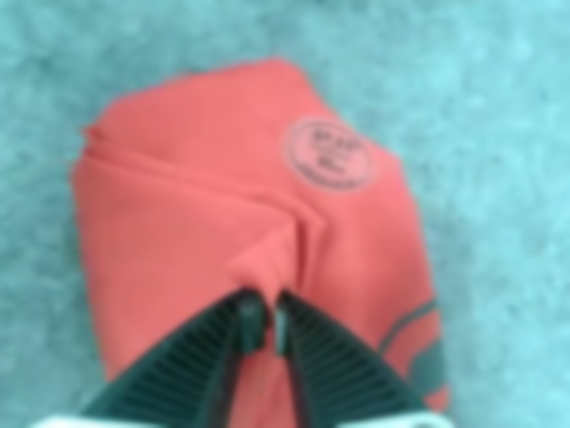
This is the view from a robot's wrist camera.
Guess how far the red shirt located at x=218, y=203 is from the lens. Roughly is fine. Somewhere near 6 in.
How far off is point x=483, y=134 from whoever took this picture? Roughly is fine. The camera is 8 in from point x=483, y=134.
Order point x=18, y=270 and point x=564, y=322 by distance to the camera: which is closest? Point x=18, y=270, I think.
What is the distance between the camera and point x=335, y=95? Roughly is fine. Approximately 7 in.
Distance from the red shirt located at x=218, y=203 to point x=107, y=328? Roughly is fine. They're about 2 in apart.
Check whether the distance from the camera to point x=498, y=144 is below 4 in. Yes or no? no
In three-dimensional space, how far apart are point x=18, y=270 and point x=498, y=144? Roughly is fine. Close to 8 in.
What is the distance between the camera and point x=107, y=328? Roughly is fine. Maybe 6 in.
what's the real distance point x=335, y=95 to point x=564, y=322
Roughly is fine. 7 in or so.
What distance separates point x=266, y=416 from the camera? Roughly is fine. 6 in or so.
